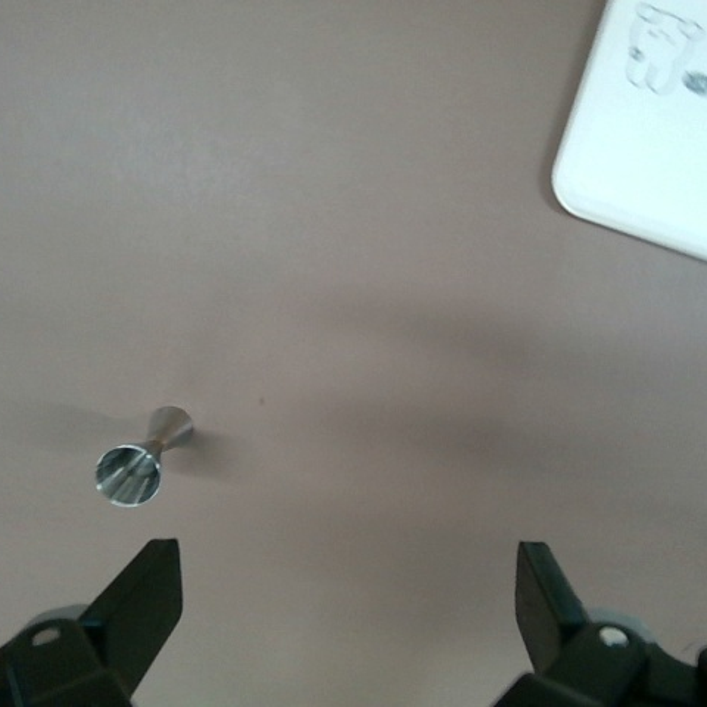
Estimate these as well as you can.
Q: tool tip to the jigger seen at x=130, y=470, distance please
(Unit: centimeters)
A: 31.7cm
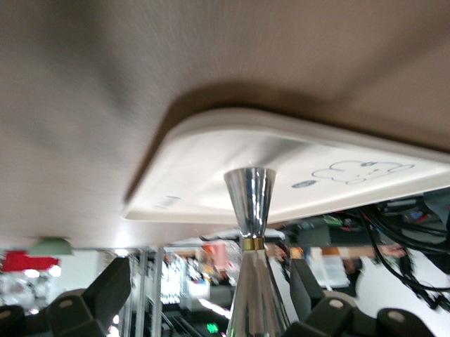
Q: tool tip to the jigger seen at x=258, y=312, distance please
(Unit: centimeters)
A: 4.5cm
